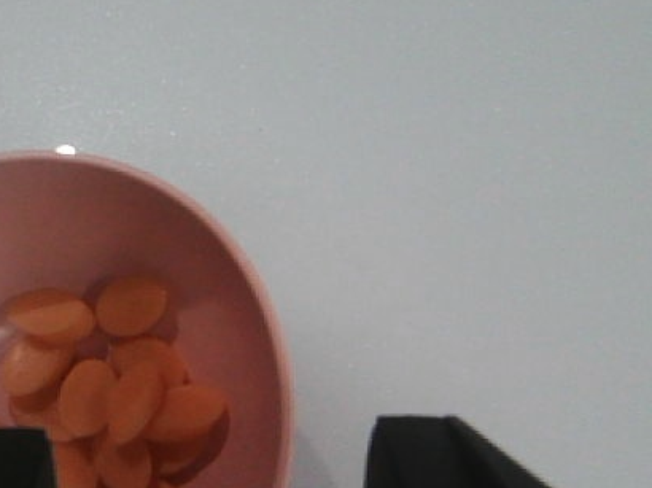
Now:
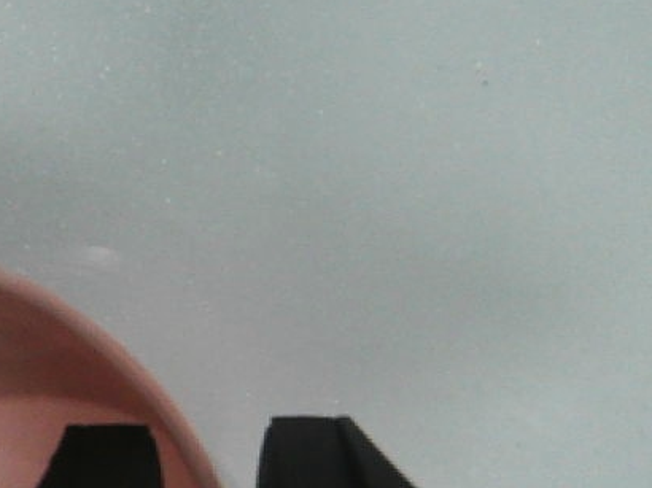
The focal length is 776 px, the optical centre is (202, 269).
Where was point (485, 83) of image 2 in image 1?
[271, 127]
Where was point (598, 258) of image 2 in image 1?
[356, 211]
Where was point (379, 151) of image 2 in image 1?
[214, 171]
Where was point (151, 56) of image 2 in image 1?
[68, 137]
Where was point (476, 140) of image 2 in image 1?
[271, 157]
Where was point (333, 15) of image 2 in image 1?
[176, 103]
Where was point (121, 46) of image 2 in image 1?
[49, 134]
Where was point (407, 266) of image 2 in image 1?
[242, 232]
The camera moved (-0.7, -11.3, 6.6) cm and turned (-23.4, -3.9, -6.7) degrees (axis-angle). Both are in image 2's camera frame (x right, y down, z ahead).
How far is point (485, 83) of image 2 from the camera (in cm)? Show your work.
Same point in image 1: (271, 127)
Lens distortion: small
Without the rotation = (271, 127) rotated by (23.4, 3.9, 6.7) degrees = (383, -238)
Shift in y = -238 − 83 = -321 px
Pixels from centre = -238 − 269 = -507 px
Depth = (focal length × move down − pixels from centre × move ahead) / shift = (776 × (-11.3) − (-507) × 6.6) / (-321) = (-8768.8 − (-3346.2)) / (-321) = -5422.6 / (-321) = 16.9 cm
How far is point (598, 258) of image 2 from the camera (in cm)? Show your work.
Same point in image 1: (356, 211)
Lens distortion: small
Without the rotation = (356, 211) rotated by (23.4, 3.9, 6.7) degrees = (462, -116)
Shift in y = -116 − 258 = -374 px
Pixels from centre = -116 − 269 = -385 px
Depth = (focal length × move down − pixels from centre × move ahead) / shift = (776 × (-11.3) − (-385) × 6.6) / (-374) = (-8768.8 − (-2541)) / (-374) = -6227.8 / (-374) = 16.7 cm
